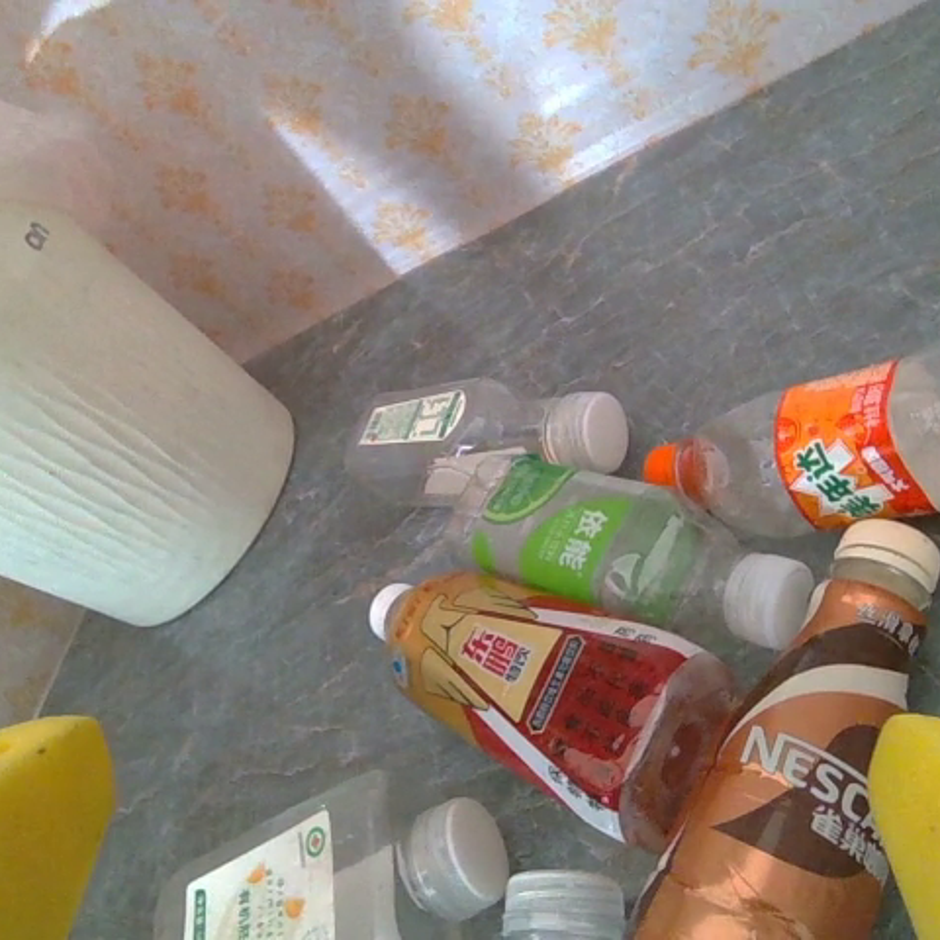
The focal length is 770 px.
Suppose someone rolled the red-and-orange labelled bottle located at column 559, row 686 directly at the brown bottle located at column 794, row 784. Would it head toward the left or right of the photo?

right

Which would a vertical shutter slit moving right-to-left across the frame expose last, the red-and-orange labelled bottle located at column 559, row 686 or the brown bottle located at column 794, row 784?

the red-and-orange labelled bottle

